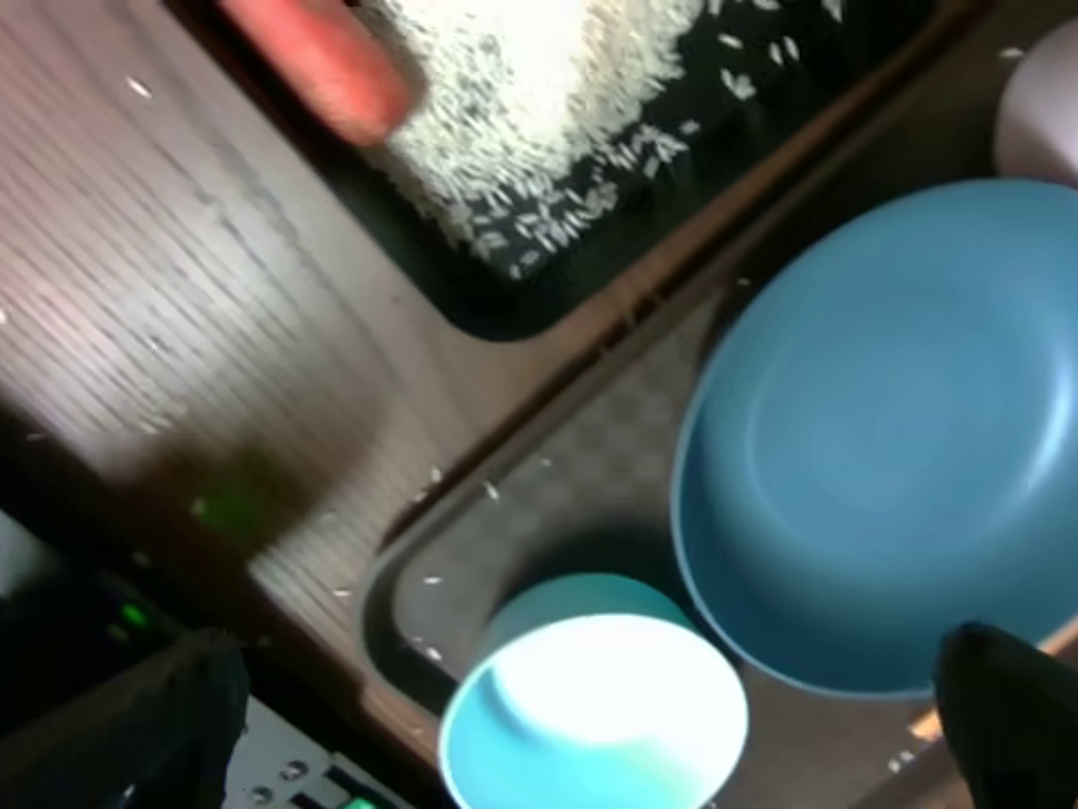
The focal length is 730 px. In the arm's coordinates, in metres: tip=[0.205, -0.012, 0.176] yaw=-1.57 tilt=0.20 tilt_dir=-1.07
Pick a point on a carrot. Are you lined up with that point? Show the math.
Carrot: pixel (317, 55)
Where the gripper would land: (503, 328)
Gap right in the picture ≈ -0.051 m
Gap up in the picture ≈ 0.085 m
Picture right, in the arm's axes = (cos(yaw), sin(yaw)) = (cos(-1.57), sin(-1.57)) = (0.001, -1.000)
Picture up, in the arm's axes = (-sin(yaw), cos(yaw)) = (1.000, 0.001)
Move = gap right × picture right + gap up × picture up = -0.051 × (0.001, -1.000) + 0.085 × (1.000, 0.001) = (0.085, 0.051) m
Goal = tip + move = (0.205, -0.012) + (0.085, 0.051) = (0.290, 0.039) m
Distance to move = √(0.085² + 0.051²) = 0.099 m
Lined up (within 0.02 m)? 0.099 ≥ 0.02, so no
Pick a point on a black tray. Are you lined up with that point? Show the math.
Black tray: pixel (540, 284)
Where the gripper would land: (503, 328)
Gap right in the picture ≈ 0.014 m
Gap up in the picture ≈ 0.013 m
Picture right, in the arm's axes = (cos(yaw), sin(yaw)) = (cos(-1.57), sin(-1.57)) = (0.001, -1.000)
Picture up, in the arm's axes = (-sin(yaw), cos(yaw)) = (1.000, 0.001)
Move = gap right × picture right + gap up × picture up = 0.014 × (0.001, -1.000) + 0.013 × (1.000, 0.001) = (0.013, -0.014) m
Goal = tip + move = (0.205, -0.012) + (0.013, -0.014) = (0.218, -0.026) m
Distance to move = √(0.013² + (-0.014)²) = 0.019 m
Lined up (within 0.02 m)? 0.019 < 0.02, so yes
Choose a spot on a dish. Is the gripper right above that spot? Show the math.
Dish: pixel (946, 428)
Where the gripper would land: (503, 328)
Gap right in the picture ≈ 0.185 m
Gap up in the picture ≈ -0.050 m
Picture right, in the arm's axes = (cos(yaw), sin(yaw)) = (cos(-1.57), sin(-1.57)) = (0.001, -1.000)
Picture up, in the arm's axes = (-sin(yaw), cos(yaw)) = (1.000, 0.001)
Move = gap right × picture right + gap up × picture up = 0.185 × (0.001, -1.000) + (-0.050) × (1.000, 0.001) = (-0.050, -0.185) m
Goal = tip + move = (0.205, -0.012) + (-0.050, -0.185) = (0.155, -0.197) m
Distance to move = √((-0.050)² + (-0.185)²) = 0.192 m
Lined up (within 0.02 m)? 0.192 ≥ 0.02, so no
